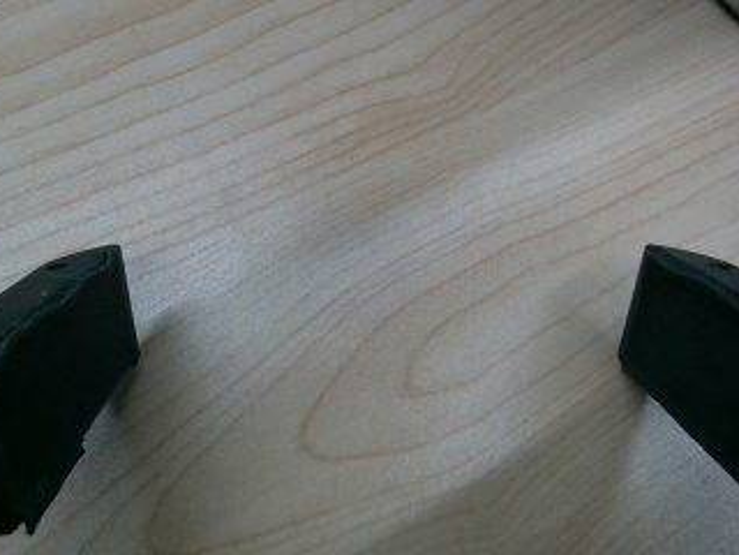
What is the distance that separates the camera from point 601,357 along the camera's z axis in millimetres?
98

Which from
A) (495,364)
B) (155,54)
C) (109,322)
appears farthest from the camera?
(155,54)

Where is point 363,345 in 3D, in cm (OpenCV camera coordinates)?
(-0.1, 1.3, 9.7)

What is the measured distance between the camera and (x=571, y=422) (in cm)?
9.3

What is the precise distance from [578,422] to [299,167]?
0.076 meters

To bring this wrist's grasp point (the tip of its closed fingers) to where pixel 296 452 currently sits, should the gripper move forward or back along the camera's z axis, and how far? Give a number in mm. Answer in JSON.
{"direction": "back", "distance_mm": 24}

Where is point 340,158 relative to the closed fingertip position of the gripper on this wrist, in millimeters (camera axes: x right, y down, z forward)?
(-11, -29, 1)

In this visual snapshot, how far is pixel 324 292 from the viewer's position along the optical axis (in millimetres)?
100

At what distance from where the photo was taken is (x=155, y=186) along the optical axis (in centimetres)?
10.8

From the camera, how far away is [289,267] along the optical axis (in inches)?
4.02

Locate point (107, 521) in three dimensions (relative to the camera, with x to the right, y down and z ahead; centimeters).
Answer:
(-4.4, 4.1, 8.2)

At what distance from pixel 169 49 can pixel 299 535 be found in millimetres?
114

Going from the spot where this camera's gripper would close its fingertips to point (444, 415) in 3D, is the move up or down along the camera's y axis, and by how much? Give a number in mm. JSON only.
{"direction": "down", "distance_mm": 23}

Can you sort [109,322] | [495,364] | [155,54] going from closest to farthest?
[109,322]
[495,364]
[155,54]

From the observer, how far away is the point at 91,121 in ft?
0.371

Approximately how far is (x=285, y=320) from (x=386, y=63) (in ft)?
0.230

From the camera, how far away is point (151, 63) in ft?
0.396

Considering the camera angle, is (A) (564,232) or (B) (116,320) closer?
(B) (116,320)

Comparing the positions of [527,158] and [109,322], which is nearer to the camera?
[109,322]

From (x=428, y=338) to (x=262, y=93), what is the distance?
7.0 cm

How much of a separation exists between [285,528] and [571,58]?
0.410 feet

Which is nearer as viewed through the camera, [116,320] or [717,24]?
[116,320]

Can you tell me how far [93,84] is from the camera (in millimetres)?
117

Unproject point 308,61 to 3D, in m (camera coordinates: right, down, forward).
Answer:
(-0.015, -0.054, 0.123)

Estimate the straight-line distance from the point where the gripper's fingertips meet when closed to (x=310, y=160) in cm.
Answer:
3.3

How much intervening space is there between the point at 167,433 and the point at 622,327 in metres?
0.089

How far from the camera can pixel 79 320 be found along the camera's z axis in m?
0.067
